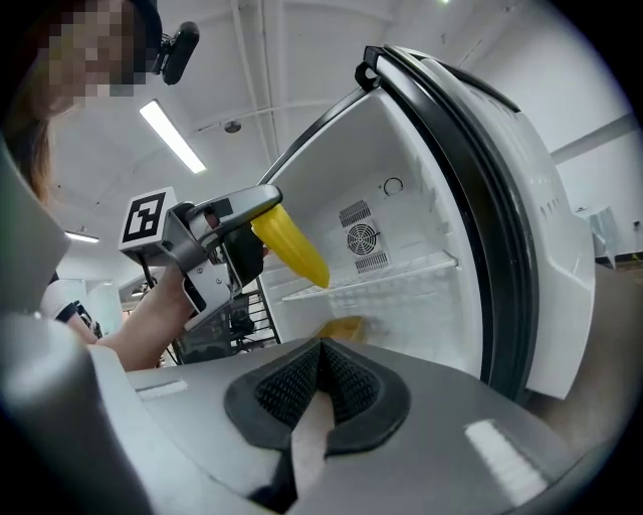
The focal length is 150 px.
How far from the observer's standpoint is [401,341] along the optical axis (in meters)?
0.350

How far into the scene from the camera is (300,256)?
20.6 centimetres

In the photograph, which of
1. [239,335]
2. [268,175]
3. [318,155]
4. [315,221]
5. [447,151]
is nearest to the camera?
[447,151]

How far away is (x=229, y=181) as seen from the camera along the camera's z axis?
2258 millimetres

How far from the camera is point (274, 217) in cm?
18.4

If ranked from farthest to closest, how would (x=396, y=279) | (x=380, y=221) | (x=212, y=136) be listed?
(x=212, y=136) > (x=380, y=221) > (x=396, y=279)

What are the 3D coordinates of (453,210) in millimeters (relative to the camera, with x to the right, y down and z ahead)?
(128, -47, 116)

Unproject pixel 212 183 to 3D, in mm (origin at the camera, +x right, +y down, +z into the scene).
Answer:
(-1788, -1245, 2027)

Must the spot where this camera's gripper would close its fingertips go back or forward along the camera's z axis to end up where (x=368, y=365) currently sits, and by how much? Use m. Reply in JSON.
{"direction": "back", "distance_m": 0.040}

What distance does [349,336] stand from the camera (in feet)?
1.317

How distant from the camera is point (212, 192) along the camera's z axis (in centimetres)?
216.7

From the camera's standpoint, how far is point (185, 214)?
121 millimetres

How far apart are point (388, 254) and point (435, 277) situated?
12.3cm

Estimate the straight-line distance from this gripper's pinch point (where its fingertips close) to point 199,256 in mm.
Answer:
125

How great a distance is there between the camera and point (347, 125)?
0.182 metres

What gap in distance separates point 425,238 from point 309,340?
33.1 cm

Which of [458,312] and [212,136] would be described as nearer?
[458,312]

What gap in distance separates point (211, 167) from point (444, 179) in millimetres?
2804

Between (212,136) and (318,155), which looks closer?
(318,155)

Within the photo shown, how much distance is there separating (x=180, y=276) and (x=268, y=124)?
2.684m

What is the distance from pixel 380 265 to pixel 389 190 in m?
0.188

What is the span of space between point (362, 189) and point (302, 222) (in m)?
0.218

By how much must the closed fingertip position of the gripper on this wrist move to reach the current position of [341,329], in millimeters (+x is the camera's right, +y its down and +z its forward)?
(67, 160, 330)

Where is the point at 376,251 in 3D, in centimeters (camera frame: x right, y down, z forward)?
(14.2, -1.9, 37.9)

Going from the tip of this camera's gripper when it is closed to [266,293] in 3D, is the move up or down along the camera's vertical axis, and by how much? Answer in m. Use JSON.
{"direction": "down", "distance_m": 0.029}

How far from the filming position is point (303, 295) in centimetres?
32.0

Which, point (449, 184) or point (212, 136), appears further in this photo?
point (212, 136)
